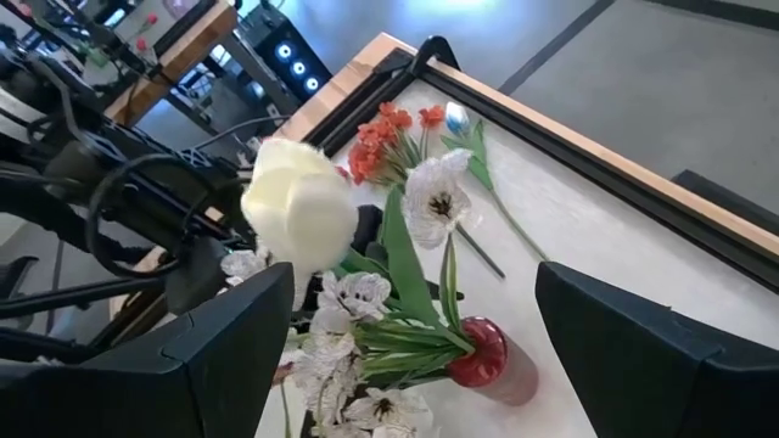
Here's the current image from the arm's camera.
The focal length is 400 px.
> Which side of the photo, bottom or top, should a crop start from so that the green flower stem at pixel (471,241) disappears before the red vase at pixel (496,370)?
Top.
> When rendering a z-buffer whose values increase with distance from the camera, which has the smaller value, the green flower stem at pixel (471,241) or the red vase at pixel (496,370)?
The red vase.
